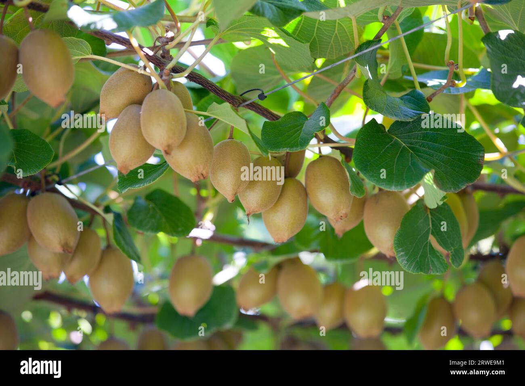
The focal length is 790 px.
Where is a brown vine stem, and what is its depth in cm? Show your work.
Position in the image: (354, 69)
Edges: (327, 105), (400, 7)
Size in the image = sqrt((400 - 327)^2 + (105 - 7)^2) = 122 px
True size: about 11.5 cm
Distance from the camera = focal length * true size / size in the image = 790 * 11.5 / 122 = 74.5 cm
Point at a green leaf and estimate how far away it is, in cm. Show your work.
Position in the image: (418, 154)
Edges: (353, 150), (484, 157)
Size in the image = sqrt((484 - 353)^2 + (157 - 150)^2) = 131 px
True size: about 11.6 cm
Distance from the camera = focal length * true size / size in the image = 790 * 11.6 / 131 = 70.0 cm
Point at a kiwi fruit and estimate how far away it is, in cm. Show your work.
Position in the image: (47, 66)
Edges: (36, 30), (57, 106)
Size in the image = sqrt((57 - 36)^2 + (106 - 30)^2) = 79 px
True size: about 6.4 cm
Distance from the camera = focal length * true size / size in the image = 790 * 6.4 / 79 = 64.0 cm
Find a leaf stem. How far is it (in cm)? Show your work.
Position in the image: (407, 56)
Edges: (395, 20), (419, 90)
Size in the image = sqrt((419 - 395)^2 + (90 - 20)^2) = 74 px
True size: about 7.4 cm
Distance from the camera = focal length * true size / size in the image = 790 * 7.4 / 74 = 79.0 cm
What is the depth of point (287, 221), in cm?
75.6
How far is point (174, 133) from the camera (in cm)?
65.5
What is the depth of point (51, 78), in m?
0.628
